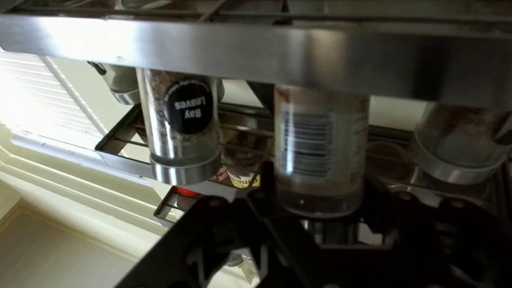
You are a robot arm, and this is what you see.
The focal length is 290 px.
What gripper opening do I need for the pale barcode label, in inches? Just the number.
0.8

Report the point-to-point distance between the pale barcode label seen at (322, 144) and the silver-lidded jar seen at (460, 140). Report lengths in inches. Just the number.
3.0

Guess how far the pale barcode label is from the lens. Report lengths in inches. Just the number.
4.7

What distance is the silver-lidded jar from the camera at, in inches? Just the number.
5.6

